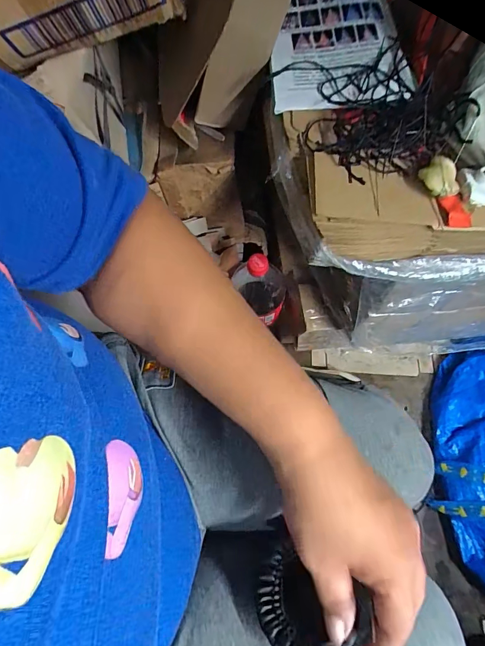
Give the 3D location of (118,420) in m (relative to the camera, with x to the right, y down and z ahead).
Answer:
(-0.068, 0.054, 0.207)

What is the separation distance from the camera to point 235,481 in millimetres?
295

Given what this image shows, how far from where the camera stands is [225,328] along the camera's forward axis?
0.226m

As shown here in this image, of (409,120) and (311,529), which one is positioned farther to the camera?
(409,120)

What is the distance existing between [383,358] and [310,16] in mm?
610

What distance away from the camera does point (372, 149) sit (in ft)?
1.288

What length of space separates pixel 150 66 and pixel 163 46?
76 mm

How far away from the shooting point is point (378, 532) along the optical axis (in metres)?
0.201

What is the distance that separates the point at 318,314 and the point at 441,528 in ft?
1.479

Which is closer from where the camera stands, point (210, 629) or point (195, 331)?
point (195, 331)

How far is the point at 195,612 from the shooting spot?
267mm

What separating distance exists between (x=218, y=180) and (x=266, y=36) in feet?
0.613

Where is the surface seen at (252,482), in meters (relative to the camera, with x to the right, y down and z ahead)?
(0.008, 0.125, 0.294)

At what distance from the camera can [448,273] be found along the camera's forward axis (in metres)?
0.396

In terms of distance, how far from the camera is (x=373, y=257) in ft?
1.318

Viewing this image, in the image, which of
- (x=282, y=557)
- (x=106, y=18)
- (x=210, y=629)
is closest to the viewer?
(x=210, y=629)

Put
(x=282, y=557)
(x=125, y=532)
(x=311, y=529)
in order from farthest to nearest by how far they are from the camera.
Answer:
(x=282, y=557), (x=311, y=529), (x=125, y=532)

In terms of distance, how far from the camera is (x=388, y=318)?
516 mm

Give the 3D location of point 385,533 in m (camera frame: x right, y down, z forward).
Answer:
(0.077, 0.114, 0.201)

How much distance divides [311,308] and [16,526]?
528mm

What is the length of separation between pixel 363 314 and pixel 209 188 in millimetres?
282

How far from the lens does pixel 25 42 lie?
0.369m

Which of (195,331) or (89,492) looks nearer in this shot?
(89,492)
